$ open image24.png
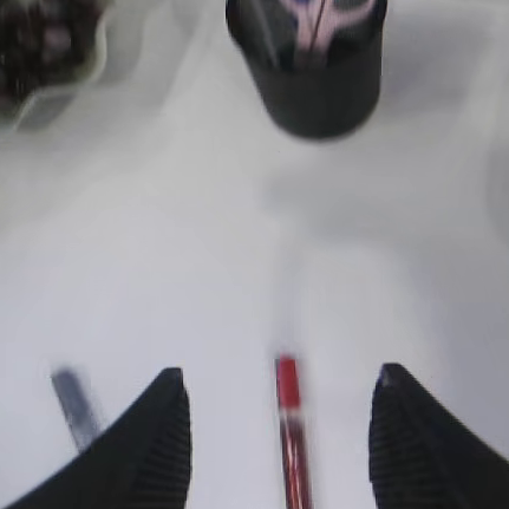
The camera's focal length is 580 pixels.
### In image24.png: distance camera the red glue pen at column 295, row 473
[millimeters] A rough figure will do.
The red glue pen at column 295, row 473 has a depth from the camera of 340 mm.

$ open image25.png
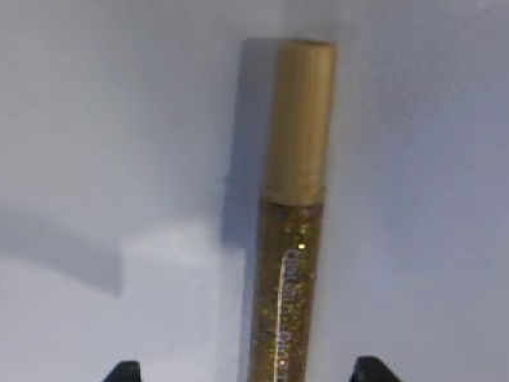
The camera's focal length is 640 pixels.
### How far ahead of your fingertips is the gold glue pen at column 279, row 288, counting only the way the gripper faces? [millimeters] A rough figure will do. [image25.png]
The fingertips would draw level with the gold glue pen at column 279, row 288 after a forward move of 26 mm.

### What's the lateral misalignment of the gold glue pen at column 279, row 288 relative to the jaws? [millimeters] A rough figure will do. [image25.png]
The lateral move that lines the hand up with the gold glue pen at column 279, row 288 is 9 mm to the right.

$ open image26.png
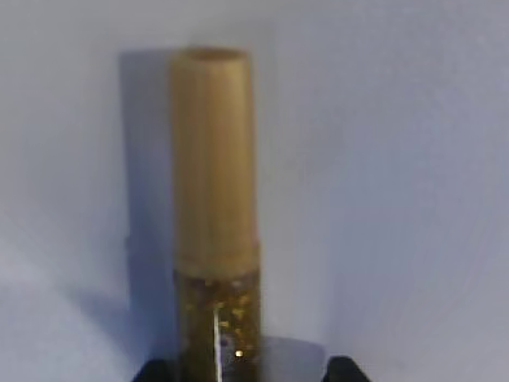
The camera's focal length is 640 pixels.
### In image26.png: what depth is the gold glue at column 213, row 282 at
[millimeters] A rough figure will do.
Measured from the camera, the gold glue at column 213, row 282 is 102 mm away.

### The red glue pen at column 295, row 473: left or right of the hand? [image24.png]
With the gripper as reference, the red glue pen at column 295, row 473 sits to the right.

